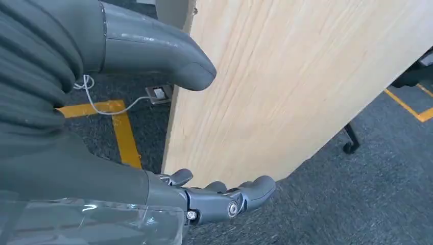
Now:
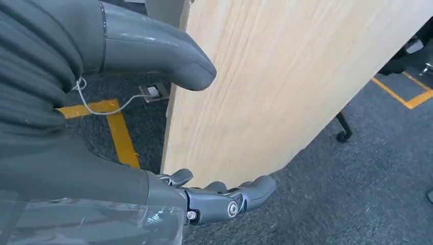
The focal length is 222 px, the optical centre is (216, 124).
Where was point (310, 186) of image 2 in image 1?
[313, 197]
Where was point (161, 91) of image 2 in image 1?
[167, 93]
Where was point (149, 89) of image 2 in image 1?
[155, 91]
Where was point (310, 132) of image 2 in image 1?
[316, 143]
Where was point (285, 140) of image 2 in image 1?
[289, 150]
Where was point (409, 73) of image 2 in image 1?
[423, 86]
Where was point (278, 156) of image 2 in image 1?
[282, 166]
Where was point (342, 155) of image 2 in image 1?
[349, 167]
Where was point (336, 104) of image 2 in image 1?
[346, 114]
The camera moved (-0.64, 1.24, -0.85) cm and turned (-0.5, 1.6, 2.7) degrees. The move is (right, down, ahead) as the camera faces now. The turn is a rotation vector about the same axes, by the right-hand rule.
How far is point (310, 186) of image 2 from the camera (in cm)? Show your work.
Same point in image 1: (313, 197)
Lens distortion: small
With the camera's turn undone = (313, 197) rotated by (0.5, -1.6, -2.7) degrees = (309, 190)
Shift in y = 190 − 186 = 4 px, too small to triangulate
Estimated depth ≈ 87.4 cm
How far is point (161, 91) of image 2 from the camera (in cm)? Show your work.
Same point in image 1: (167, 93)
Lens distortion: small
With the camera's turn undone = (167, 93) rotated by (0.5, -1.6, -2.7) degrees = (159, 93)
Shift in x = 159 − 161 = -2 px, too small to triangulate
Estimated depth ≈ 99.6 cm
